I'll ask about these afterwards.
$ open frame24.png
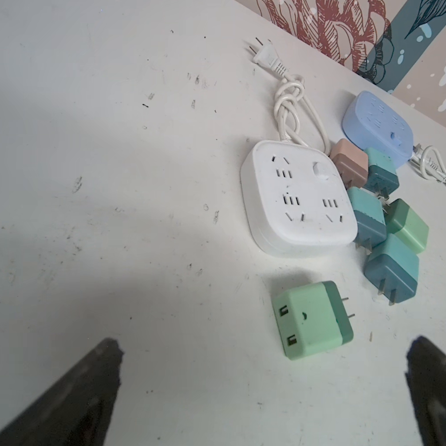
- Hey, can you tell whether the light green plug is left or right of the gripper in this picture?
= right
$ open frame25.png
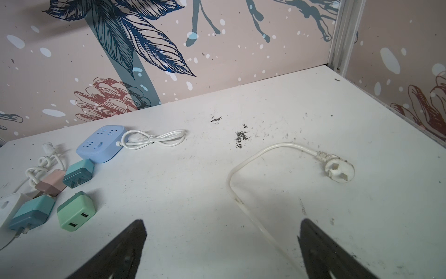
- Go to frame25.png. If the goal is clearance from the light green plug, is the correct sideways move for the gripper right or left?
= right
